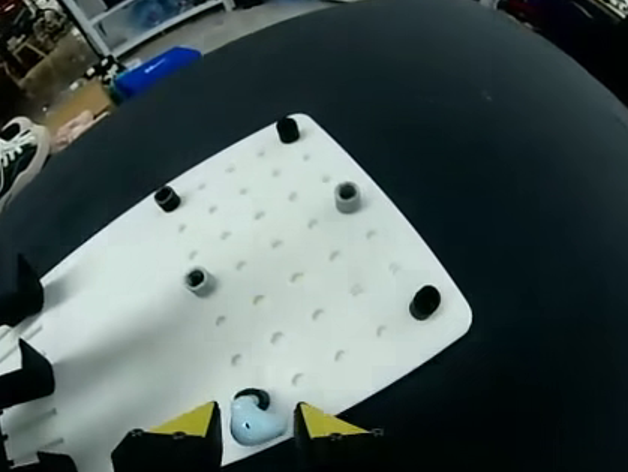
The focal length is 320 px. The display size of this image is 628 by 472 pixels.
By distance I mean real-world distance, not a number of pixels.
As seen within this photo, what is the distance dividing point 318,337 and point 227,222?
77 mm

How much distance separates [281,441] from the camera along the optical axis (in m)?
0.110

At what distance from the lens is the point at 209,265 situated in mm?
149

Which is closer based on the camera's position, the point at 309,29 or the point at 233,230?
the point at 233,230

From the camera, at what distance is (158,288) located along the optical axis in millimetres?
147

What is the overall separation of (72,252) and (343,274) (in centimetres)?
17.8

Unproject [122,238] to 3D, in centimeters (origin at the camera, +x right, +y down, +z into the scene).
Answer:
(-11.5, -0.2, 16.7)

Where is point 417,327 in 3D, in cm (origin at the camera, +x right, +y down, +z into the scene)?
(4.4, 3.6, 12.4)

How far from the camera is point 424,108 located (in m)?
0.199

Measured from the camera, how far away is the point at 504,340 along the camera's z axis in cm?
12.3

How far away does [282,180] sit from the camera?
169 millimetres

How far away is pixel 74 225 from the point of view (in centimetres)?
19.4

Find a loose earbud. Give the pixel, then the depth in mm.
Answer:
(252, 418), 94 mm

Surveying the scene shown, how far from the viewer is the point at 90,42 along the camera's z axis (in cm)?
197.8

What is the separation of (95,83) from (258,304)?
1.253 metres

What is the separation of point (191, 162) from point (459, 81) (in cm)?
21.4

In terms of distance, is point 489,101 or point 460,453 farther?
point 489,101

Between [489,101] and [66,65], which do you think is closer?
[489,101]
